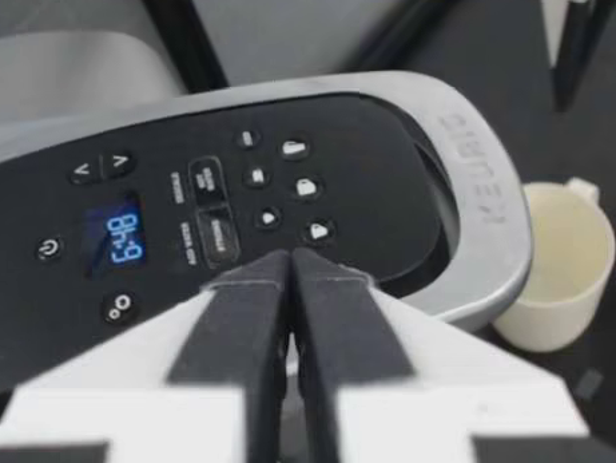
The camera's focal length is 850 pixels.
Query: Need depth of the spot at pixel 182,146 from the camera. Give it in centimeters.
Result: 25.9
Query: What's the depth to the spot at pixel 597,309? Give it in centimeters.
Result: 51.2
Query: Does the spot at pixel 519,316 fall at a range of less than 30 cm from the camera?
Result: No
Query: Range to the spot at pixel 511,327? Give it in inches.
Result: 18.9
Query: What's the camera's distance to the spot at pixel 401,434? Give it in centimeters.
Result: 6.2
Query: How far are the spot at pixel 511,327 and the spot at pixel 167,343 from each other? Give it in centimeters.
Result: 42.2
